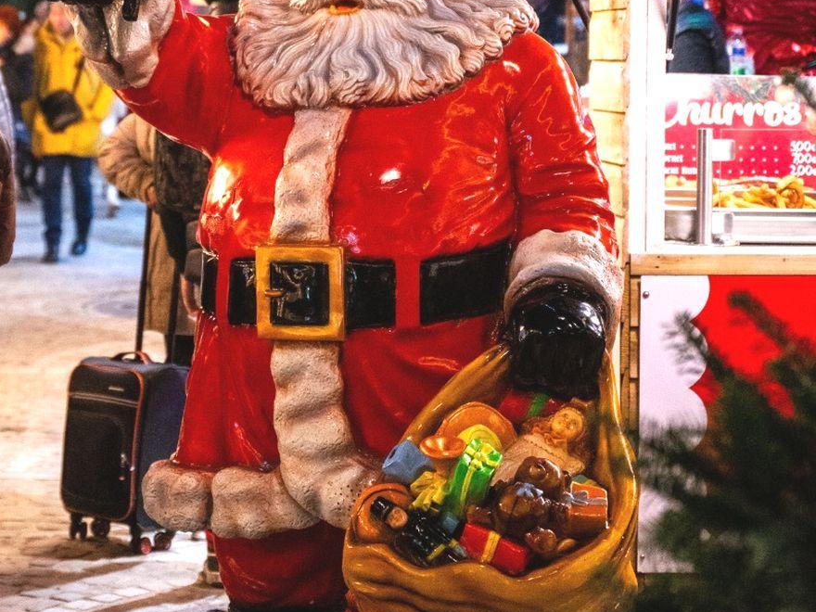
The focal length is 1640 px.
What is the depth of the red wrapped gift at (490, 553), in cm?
310.2
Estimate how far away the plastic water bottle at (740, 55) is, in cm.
707.8
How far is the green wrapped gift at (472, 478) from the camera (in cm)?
322.5
